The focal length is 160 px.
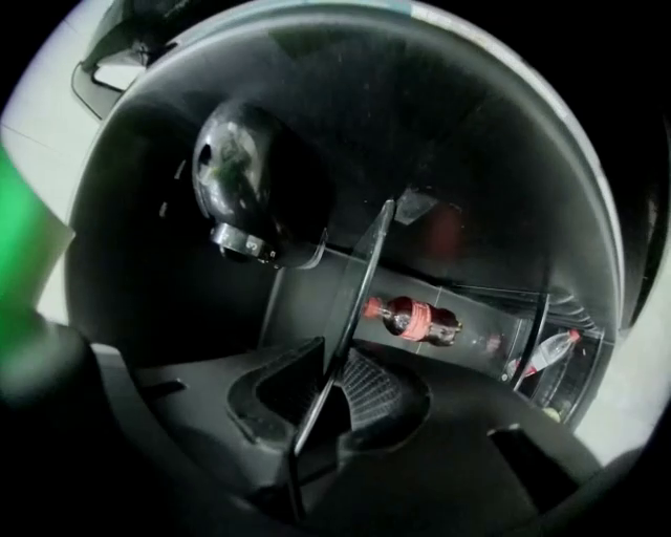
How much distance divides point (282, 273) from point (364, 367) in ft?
0.891

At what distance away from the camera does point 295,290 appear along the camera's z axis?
312 millimetres

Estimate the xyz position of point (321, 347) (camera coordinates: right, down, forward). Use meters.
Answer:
(-0.010, 0.056, 0.099)

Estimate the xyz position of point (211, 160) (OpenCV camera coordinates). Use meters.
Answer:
(-0.066, -0.055, 0.062)

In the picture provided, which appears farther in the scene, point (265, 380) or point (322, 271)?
point (322, 271)

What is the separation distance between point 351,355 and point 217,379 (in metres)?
0.077

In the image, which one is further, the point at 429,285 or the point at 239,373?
the point at 429,285

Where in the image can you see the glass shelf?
(361,282)

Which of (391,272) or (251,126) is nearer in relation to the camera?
(251,126)

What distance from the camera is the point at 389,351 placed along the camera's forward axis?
0.269 ft

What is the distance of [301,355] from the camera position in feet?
0.264

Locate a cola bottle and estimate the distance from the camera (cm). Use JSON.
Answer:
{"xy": [414, 316], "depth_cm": 20.0}

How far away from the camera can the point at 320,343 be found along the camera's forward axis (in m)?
0.098

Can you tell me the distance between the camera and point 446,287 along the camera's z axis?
284 millimetres

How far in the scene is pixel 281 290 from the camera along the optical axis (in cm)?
31.5

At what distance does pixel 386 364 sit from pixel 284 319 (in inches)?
11.15

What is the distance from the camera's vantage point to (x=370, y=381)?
7.4 cm

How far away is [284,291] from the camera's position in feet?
1.031

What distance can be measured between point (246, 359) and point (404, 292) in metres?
0.295
